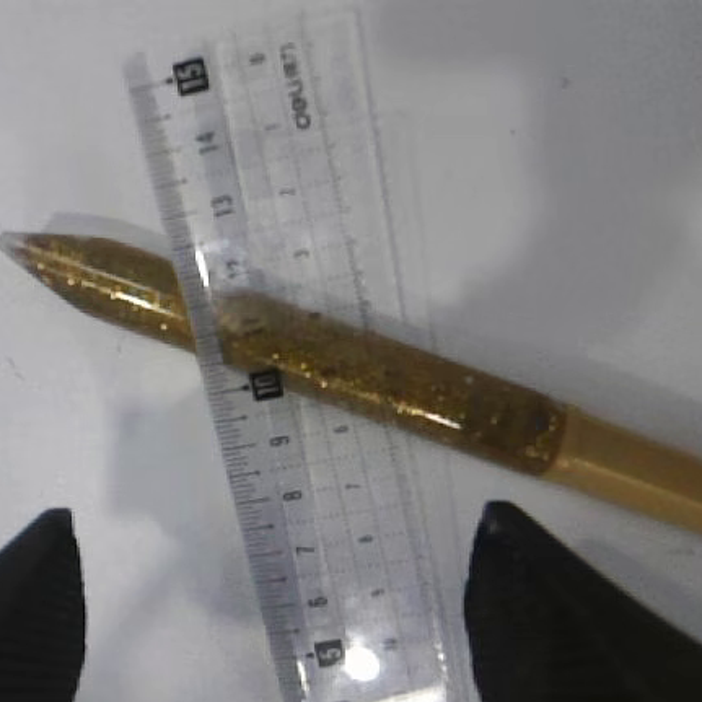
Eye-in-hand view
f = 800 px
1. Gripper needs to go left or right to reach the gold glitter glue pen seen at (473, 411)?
right
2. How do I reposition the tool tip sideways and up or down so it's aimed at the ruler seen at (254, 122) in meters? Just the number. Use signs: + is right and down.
(-0.002, -0.055)
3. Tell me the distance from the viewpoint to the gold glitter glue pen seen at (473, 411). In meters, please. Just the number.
0.132
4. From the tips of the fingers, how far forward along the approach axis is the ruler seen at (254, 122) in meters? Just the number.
0.029
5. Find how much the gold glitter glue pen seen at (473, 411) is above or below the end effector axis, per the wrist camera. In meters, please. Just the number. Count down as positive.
-0.011
